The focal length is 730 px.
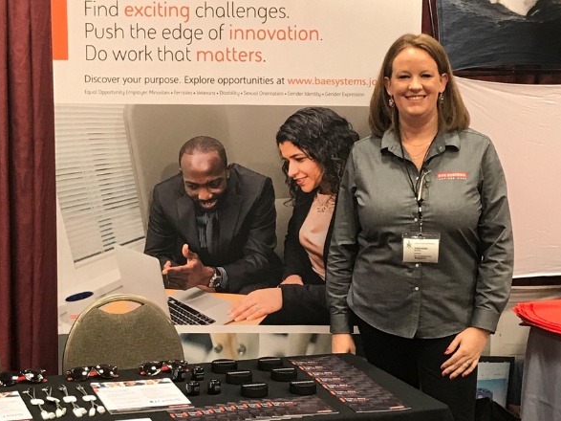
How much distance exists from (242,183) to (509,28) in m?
1.23

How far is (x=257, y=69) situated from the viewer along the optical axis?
260 centimetres

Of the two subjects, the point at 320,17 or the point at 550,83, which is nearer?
the point at 320,17

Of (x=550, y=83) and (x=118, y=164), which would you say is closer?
(x=118, y=164)

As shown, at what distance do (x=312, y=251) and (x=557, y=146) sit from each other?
3.66ft

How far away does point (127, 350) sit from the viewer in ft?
7.44

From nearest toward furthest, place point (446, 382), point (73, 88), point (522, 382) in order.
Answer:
point (446, 382)
point (73, 88)
point (522, 382)

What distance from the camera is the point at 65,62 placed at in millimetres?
2464

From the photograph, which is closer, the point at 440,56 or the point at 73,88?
the point at 440,56

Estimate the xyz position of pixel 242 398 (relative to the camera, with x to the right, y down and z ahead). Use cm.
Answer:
(-9, 43, 168)

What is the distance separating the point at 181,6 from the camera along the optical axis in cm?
252

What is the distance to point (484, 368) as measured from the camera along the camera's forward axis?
313 centimetres

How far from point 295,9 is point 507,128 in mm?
996

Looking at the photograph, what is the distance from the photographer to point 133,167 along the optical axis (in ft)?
8.49

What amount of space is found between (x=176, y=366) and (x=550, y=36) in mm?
2034

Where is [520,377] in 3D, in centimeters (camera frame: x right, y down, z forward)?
(102, 71, 316)

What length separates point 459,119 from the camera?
7.10ft

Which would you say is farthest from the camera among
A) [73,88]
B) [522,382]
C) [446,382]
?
[522,382]

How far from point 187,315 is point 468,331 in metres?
1.02

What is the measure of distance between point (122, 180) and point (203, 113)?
0.37 metres

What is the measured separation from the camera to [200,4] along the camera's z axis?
253 cm

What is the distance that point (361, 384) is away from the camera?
1820 mm

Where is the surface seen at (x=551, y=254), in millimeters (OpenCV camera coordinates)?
(1112, 178, 3042)
